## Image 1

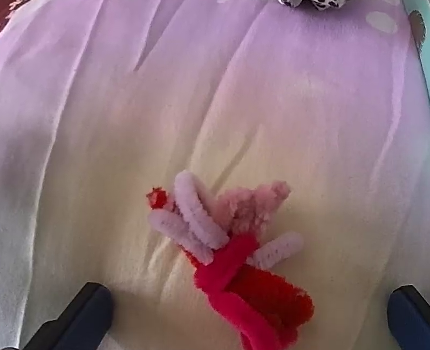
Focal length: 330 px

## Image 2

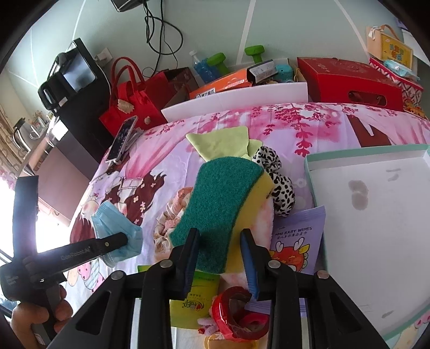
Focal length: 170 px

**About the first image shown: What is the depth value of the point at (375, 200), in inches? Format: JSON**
{"answer_in": 4.4}

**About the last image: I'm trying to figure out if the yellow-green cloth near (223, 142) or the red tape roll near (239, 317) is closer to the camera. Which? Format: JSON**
{"answer": "red tape roll"}

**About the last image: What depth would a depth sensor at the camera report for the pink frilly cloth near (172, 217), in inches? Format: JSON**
{"answer_in": 7.9}

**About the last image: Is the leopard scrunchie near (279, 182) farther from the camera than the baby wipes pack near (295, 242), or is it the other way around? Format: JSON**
{"answer": "leopard scrunchie"}

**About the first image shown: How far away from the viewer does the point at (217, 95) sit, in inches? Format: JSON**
{"answer_in": 5.3}

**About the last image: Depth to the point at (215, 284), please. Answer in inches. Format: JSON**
{"answer_in": 5.8}

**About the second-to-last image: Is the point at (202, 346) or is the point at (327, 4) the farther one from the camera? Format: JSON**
{"answer": "point at (327, 4)"}

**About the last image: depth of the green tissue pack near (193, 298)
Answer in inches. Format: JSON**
{"answer_in": 5.1}

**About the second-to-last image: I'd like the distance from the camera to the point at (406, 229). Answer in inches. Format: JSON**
{"answer_in": 4.1}

